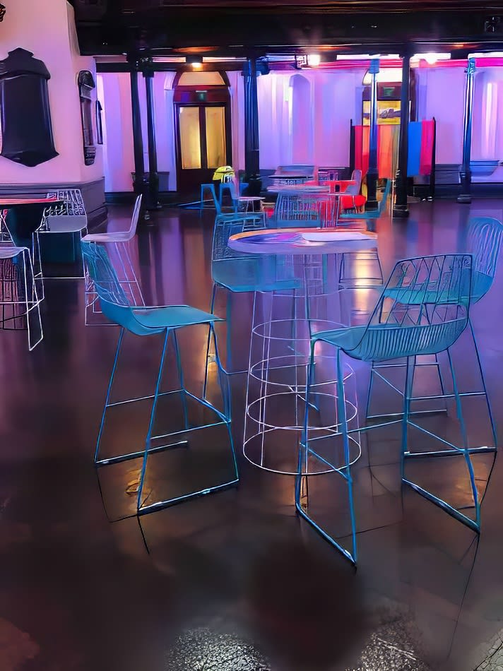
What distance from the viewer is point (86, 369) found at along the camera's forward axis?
4215mm

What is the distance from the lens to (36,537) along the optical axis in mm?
2420

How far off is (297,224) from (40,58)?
5.73 meters

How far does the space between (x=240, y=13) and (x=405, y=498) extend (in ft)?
32.8

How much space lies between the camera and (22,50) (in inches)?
369

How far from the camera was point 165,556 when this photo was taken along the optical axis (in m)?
2.29

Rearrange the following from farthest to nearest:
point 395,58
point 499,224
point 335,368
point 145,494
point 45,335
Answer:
point 395,58, point 45,335, point 335,368, point 499,224, point 145,494

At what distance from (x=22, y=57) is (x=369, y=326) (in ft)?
28.3

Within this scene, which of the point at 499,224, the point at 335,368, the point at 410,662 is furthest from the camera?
the point at 335,368

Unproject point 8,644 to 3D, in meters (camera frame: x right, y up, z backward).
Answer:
(-0.65, -0.83, -1.89)

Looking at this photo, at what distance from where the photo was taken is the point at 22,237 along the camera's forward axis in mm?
6070

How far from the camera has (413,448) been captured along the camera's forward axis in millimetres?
3062

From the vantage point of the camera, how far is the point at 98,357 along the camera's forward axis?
4.48m

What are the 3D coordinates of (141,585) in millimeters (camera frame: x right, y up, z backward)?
(-332, -756, -2131)

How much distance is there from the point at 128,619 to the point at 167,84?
15.9 metres

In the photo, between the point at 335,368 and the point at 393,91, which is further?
the point at 393,91

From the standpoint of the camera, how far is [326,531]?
2428 millimetres

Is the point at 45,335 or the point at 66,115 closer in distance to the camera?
the point at 45,335

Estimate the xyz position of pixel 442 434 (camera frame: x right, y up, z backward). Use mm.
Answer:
(867, -450, -3203)

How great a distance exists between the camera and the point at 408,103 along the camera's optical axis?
11891mm

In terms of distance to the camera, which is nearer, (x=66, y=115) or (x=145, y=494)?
(x=145, y=494)

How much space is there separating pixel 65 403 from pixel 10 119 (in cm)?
712

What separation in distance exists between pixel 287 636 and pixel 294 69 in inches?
616
